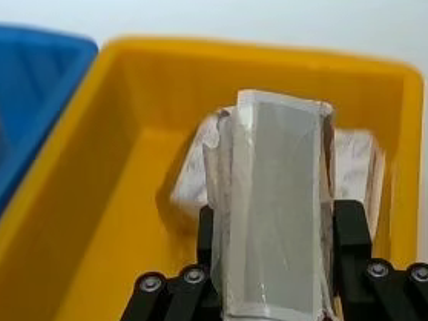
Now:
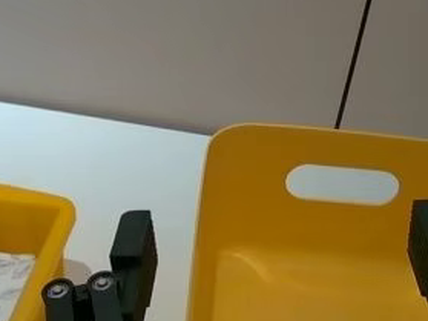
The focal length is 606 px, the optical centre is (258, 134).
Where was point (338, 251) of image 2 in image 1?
out of view
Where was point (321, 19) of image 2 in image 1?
out of view
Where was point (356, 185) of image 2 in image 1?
out of view
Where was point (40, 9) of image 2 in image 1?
out of view
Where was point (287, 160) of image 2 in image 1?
out of view
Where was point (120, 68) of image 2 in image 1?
out of view
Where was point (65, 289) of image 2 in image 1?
on the gripper
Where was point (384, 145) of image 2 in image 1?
out of view
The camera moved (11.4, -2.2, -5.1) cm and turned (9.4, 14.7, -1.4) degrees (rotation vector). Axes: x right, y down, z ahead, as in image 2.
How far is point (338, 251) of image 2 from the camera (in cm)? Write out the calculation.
Same point in image 1: out of view, so can't triangulate
Depth ≈ 45.6 cm
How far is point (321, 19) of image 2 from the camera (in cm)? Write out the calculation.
Same point in image 1: out of view, so can't triangulate
Depth ≈ 46.1 cm
